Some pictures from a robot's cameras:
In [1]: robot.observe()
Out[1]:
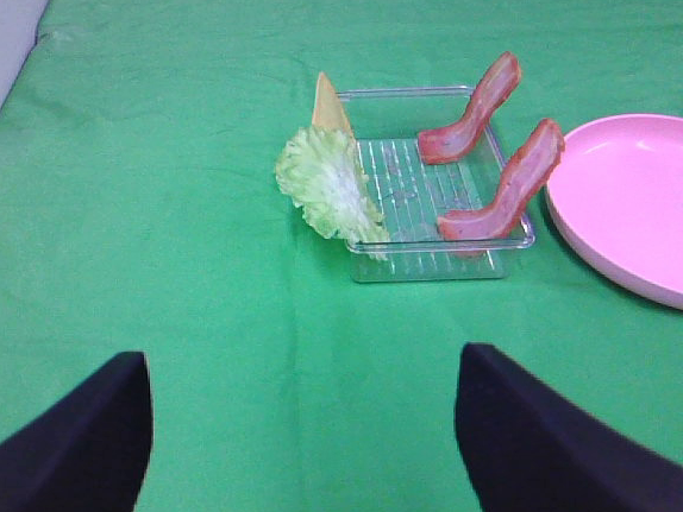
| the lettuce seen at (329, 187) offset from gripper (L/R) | Right by 26 millimetres |
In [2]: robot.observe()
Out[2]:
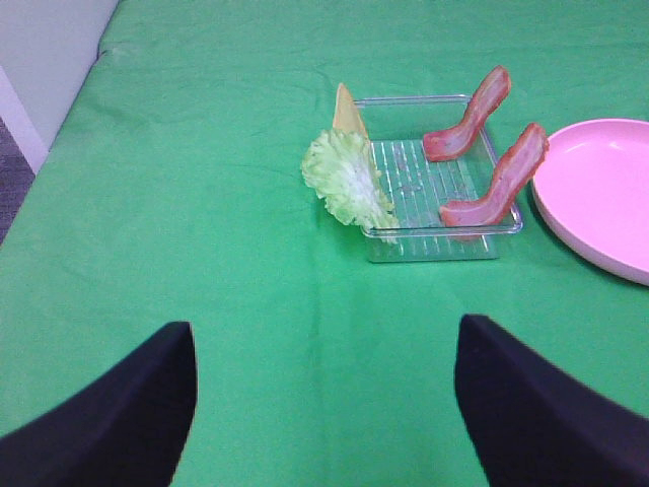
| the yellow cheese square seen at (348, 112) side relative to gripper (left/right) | Right |
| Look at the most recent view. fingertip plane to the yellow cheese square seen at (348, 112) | 390 millimetres |
